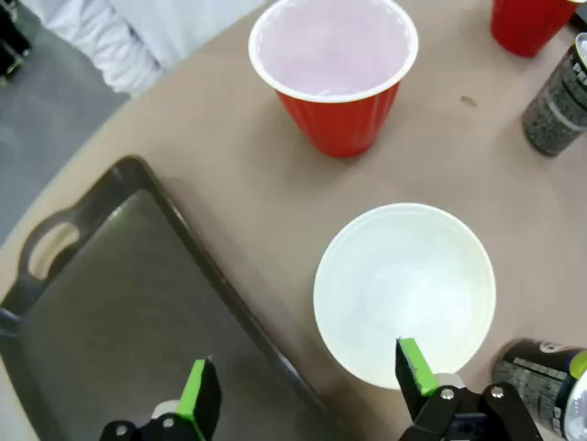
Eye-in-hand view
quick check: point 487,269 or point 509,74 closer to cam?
point 487,269
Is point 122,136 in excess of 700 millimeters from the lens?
no
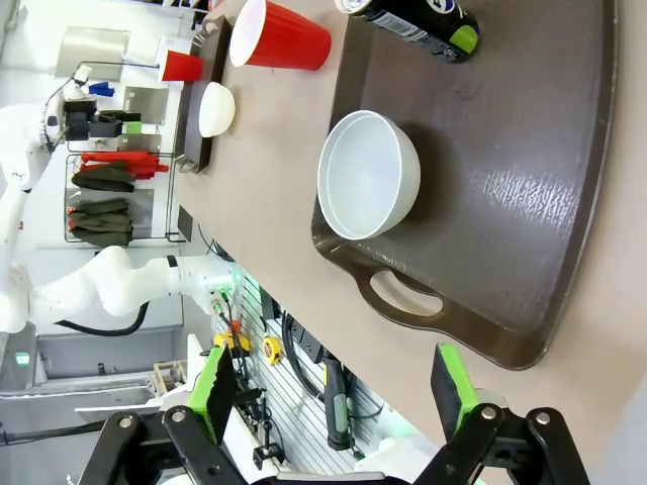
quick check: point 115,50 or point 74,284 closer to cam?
point 74,284
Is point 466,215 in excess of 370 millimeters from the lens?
no
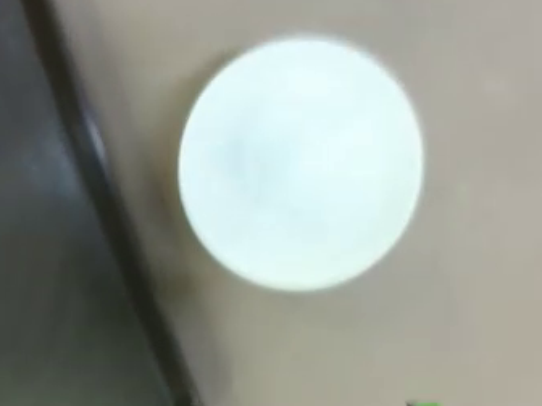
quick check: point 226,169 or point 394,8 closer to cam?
point 226,169
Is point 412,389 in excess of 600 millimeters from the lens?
no
